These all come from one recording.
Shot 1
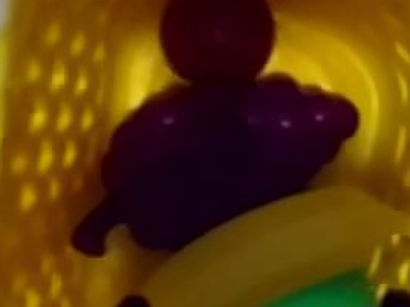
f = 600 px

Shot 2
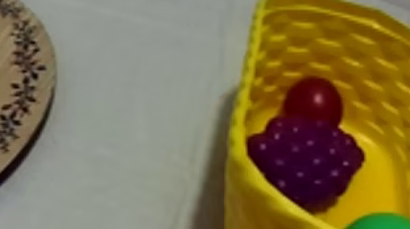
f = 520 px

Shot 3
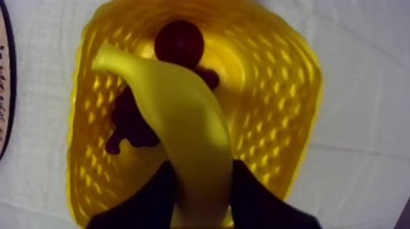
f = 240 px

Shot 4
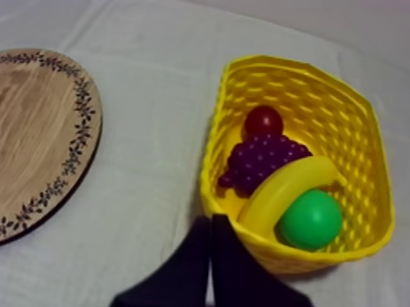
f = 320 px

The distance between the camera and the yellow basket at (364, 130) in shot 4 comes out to 33 cm.
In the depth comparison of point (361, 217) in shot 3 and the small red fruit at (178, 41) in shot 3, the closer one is the small red fruit at (178, 41) in shot 3.
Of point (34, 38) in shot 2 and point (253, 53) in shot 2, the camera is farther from point (34, 38) in shot 2.
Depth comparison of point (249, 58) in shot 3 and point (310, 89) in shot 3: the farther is point (249, 58) in shot 3.
